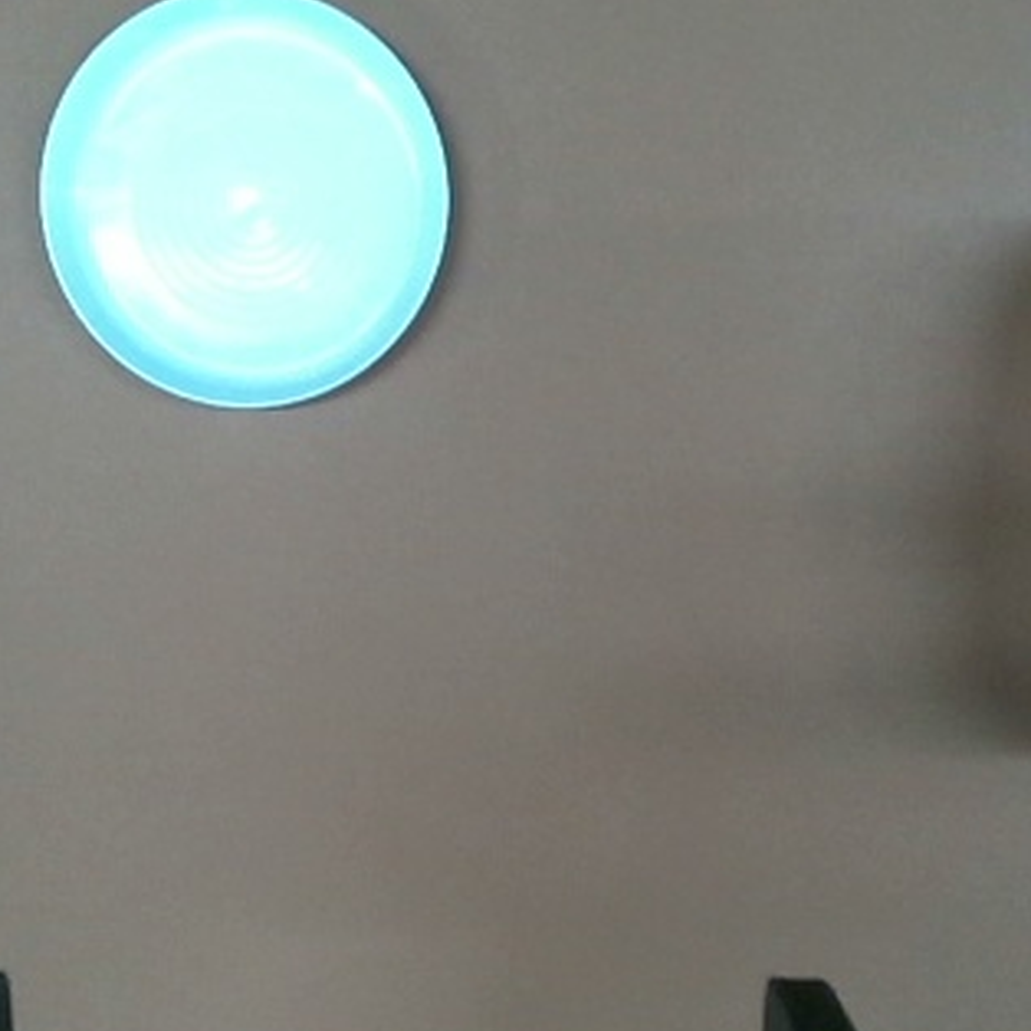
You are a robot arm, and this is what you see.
Query: Judging by the image, how wide do you think the light blue plate is?
(A) 65.1 centimetres
(B) 18.3 centimetres
(C) 122.8 centimetres
(D) 34.5 centimetres
Result: B
